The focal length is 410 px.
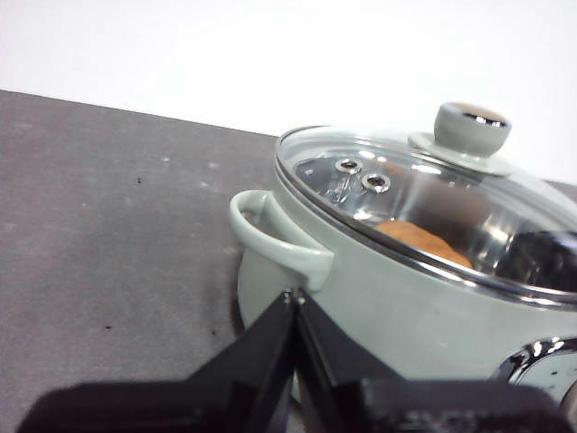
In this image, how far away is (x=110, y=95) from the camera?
0.700 m

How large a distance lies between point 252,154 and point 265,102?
5.70 inches

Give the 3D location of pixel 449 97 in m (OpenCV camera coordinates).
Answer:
(0.310, -0.230, 0.796)

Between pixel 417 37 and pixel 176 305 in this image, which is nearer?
pixel 176 305

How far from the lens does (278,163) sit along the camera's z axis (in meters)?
0.257

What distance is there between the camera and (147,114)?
71.7cm

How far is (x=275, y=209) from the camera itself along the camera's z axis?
0.812 feet

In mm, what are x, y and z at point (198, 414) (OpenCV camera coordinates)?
(-11, 25, 53)

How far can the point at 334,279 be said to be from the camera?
217 mm

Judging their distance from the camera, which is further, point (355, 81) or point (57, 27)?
point (355, 81)

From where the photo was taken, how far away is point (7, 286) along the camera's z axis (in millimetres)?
303

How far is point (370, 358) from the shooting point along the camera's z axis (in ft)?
0.287

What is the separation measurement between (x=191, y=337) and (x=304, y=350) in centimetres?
22.2

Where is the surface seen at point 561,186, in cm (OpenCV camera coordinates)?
(61.5, -6.8, 93.1)

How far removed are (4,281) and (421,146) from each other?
31.1 cm

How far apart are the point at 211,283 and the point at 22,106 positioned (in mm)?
469

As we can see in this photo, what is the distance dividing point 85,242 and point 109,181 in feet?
0.417

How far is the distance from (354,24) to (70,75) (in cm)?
47.5

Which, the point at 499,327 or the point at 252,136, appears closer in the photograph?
the point at 499,327

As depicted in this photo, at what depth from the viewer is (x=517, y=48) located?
2.503 feet

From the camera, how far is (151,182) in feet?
1.635

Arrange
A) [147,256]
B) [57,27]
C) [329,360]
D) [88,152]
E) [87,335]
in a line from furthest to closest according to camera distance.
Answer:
1. [57,27]
2. [88,152]
3. [147,256]
4. [87,335]
5. [329,360]

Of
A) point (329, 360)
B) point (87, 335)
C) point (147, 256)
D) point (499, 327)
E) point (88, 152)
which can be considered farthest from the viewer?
point (88, 152)
